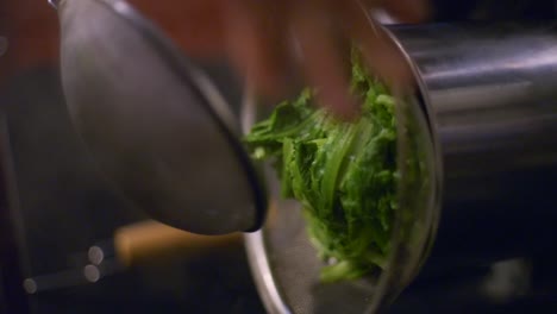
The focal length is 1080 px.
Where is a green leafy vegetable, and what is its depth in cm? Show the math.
Position in the image: (338, 173)
Edge pixels: (312, 92), (362, 275)
Size in pixels = √((362 − 312)² + (275 − 92)²) = 190 px
Physical size ≈ 14.0 cm
Distance = focal length × physical size ÷ size in pixels = 1080 × 14.0 ÷ 190 = 79.6 cm
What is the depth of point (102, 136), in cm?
70.7
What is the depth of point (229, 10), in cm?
68.9
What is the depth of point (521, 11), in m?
0.835
